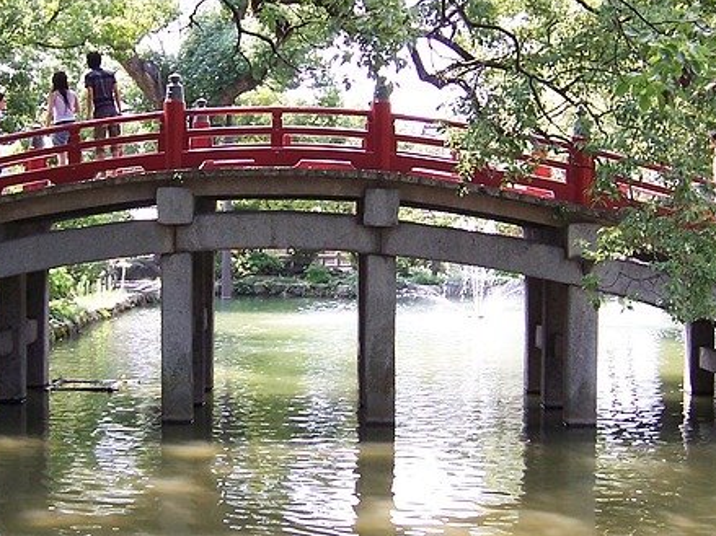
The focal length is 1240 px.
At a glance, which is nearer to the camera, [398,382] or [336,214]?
[336,214]

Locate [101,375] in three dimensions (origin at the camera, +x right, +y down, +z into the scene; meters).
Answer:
(-4.06, 1.71, 19.67)

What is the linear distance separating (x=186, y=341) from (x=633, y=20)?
803cm

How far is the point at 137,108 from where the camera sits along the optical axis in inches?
1317

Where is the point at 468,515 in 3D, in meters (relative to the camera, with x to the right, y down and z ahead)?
(0.98, 2.18, 11.08)

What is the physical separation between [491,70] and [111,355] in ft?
42.9

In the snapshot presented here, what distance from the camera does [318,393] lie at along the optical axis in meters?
17.8

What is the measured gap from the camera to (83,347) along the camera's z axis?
2380 centimetres

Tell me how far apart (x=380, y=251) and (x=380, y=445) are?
2.37 metres

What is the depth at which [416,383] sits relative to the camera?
19152 mm

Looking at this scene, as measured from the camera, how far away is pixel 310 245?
14.9 meters

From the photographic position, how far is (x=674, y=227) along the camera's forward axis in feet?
38.4

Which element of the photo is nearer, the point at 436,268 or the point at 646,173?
the point at 646,173

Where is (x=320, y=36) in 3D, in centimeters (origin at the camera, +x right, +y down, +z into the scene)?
(-29, -179, 953)

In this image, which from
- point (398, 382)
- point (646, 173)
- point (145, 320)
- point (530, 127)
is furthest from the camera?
point (145, 320)

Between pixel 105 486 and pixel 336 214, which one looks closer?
pixel 105 486

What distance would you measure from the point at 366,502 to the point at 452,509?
0.79m

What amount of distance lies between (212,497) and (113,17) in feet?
38.0

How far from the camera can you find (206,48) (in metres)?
31.8

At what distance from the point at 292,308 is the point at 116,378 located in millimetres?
14134

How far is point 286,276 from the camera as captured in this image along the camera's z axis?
39416mm

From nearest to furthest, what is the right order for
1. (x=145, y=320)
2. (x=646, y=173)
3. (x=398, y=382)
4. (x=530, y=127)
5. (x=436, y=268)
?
(x=530, y=127) < (x=646, y=173) < (x=398, y=382) < (x=145, y=320) < (x=436, y=268)

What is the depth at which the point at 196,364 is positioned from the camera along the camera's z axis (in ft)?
56.1
